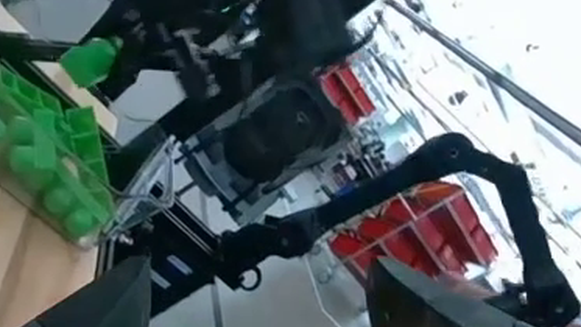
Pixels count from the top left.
depth of the spot at (299, 221)	79.1 centimeters
shallower of the spot at (30, 312) and the spot at (463, 240)	the spot at (30, 312)
depth reading for the spot at (145, 148)	64.0 centimeters
the spot at (426, 204) observed depth	514.5 centimeters
the spot at (39, 168)-the spot at (221, 296) closer to camera	the spot at (39, 168)
